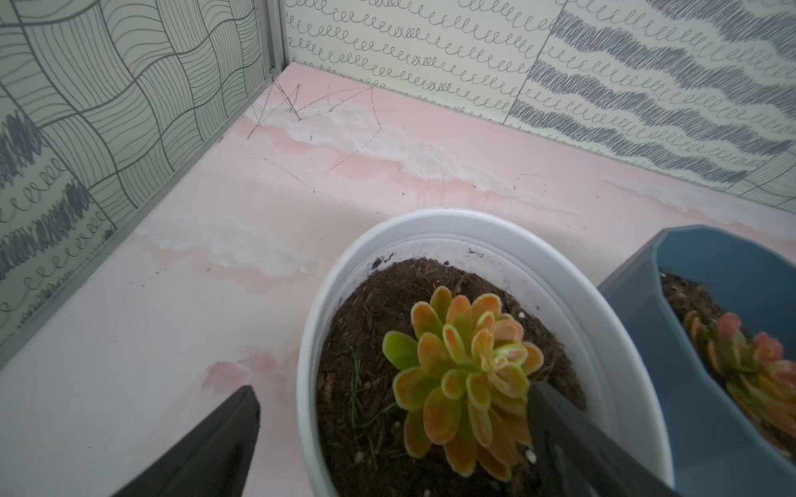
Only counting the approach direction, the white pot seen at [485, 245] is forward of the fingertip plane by 7.2 cm.
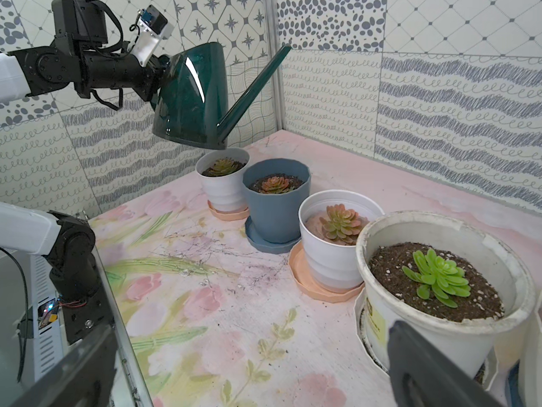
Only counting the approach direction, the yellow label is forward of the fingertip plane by 18.0 cm.
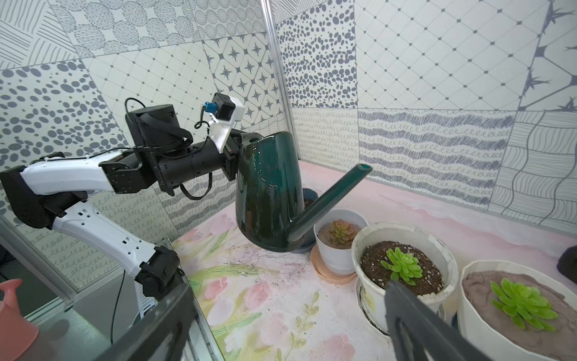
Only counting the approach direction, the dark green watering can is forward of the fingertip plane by 17.5 cm.
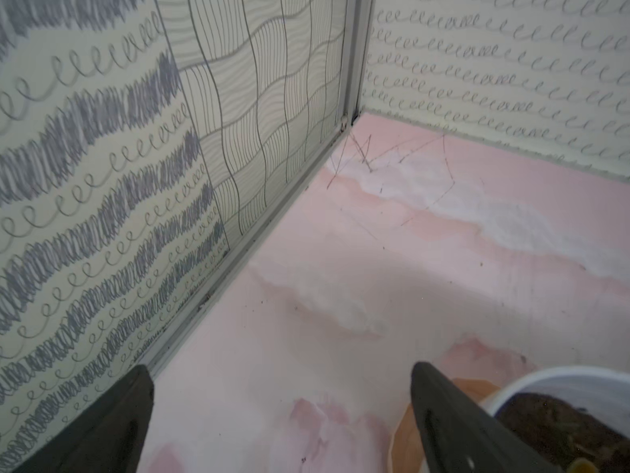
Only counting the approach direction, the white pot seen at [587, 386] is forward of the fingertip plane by 1.6 cm.
